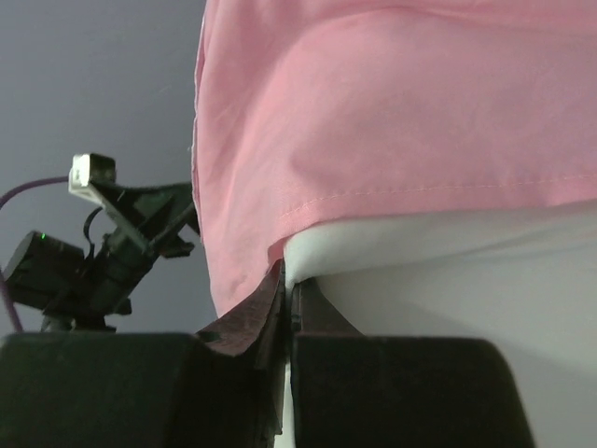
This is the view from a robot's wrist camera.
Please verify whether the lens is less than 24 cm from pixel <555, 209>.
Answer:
Yep.
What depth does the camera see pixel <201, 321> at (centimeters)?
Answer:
It's about 86.8 cm away.
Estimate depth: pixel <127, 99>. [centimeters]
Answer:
Roughly 65.6 cm from the viewpoint.
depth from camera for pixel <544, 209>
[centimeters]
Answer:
The camera is 13.8 cm from pixel <544, 209>.
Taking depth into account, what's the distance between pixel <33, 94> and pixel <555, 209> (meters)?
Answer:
Just about 0.722 m.
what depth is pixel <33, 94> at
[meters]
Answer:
That's 0.581 m.
